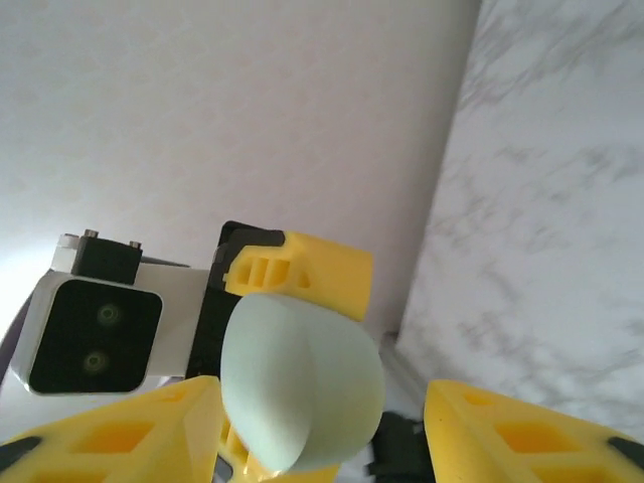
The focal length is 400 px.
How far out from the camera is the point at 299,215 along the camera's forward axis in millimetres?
730

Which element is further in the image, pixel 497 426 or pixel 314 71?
pixel 314 71

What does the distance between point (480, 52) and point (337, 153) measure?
28.9 centimetres

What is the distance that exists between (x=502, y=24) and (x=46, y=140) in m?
0.720

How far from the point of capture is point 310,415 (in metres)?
0.082

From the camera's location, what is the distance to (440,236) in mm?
686

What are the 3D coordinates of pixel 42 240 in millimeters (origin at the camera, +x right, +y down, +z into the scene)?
(-443, -6, 625)

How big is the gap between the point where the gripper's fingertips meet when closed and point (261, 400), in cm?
1.5

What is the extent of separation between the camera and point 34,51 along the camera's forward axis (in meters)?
0.574

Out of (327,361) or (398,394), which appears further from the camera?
(398,394)

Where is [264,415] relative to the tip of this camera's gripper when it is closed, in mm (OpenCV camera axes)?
(-14, 5, 0)

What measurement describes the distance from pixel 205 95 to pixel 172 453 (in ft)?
2.188

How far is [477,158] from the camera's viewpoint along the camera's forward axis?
0.617 metres

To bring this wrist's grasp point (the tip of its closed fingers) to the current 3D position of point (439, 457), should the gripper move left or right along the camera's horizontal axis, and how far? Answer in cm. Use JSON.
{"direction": "right", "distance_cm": 2.4}

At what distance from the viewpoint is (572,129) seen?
1.485 feet

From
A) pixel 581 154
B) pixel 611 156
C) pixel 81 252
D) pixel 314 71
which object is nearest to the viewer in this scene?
pixel 81 252

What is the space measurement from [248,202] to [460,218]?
359 mm

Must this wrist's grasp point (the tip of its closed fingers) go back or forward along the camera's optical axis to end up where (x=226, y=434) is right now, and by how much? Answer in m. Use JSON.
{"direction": "forward", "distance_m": 0.042}

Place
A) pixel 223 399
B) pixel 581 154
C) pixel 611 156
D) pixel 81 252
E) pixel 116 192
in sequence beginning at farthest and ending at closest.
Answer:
pixel 116 192 > pixel 581 154 > pixel 611 156 > pixel 81 252 > pixel 223 399

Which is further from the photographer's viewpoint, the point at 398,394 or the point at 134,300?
the point at 398,394

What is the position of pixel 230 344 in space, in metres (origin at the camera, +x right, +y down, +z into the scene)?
(-0.027, 0.030, 0.117)

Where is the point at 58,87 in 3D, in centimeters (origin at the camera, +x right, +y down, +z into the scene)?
(-39.4, -23.6, 58.9)

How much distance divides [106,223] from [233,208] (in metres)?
0.207

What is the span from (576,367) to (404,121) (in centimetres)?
50.9

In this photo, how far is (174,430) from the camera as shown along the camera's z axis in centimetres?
6.6

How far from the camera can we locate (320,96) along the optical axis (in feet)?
2.289

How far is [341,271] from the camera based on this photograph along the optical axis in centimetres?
12.3
